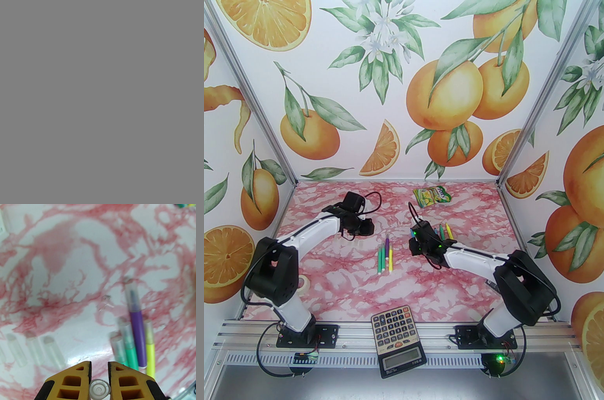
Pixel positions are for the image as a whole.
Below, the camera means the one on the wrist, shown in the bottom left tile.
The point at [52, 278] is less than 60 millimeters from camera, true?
No
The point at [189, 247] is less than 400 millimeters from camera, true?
Yes
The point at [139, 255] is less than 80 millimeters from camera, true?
No
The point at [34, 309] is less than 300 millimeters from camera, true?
Yes
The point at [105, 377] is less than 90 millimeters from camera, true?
No
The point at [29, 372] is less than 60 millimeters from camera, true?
No
